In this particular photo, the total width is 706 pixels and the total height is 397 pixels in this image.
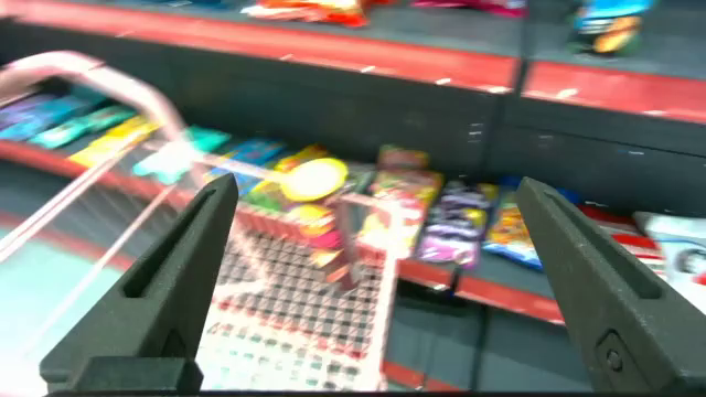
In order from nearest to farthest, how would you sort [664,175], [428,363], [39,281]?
[664,175] < [428,363] < [39,281]

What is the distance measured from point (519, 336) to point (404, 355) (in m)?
0.321

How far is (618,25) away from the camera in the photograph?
0.386m

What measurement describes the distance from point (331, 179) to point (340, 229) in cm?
7.5

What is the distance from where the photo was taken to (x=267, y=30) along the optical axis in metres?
0.509

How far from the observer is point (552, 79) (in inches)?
15.65

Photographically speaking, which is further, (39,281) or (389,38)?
(39,281)

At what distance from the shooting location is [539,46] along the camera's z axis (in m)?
0.429

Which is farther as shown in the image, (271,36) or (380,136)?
(380,136)

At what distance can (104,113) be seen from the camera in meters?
1.089

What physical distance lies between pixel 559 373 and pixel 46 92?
1786mm

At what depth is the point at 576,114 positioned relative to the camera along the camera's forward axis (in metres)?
0.696

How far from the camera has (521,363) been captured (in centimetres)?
94.1

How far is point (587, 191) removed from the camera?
2.628 ft

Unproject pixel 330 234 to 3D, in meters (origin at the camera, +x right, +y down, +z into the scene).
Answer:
(-0.030, 0.039, 0.465)

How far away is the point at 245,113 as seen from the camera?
0.989 metres

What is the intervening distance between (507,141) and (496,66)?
41.2 cm

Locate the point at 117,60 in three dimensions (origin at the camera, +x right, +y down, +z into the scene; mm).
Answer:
(-679, -415, 1018)

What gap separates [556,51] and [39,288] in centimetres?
175.3

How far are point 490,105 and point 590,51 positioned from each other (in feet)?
1.110

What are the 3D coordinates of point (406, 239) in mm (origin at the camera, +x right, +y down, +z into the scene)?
(106, 72, 721)

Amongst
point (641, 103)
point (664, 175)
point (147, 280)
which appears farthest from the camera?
point (664, 175)

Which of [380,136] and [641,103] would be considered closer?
[641,103]
